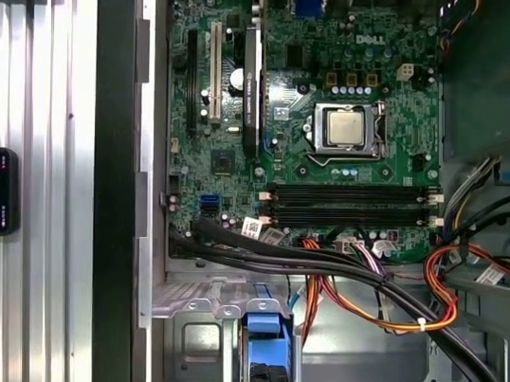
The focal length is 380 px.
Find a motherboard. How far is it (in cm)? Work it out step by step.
Location: (306, 100)
Edge pixels: (170, 130), (438, 130)
Span in the image = 438 − 170 = 268 px
Physical span ≈ 24.5 cm
Depth = focal length × physical span ÷ span in the image = 380 × 24.5 ÷ 268 = 34.7 cm
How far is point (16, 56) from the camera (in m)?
0.352
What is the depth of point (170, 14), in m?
0.336
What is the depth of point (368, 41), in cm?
33.9
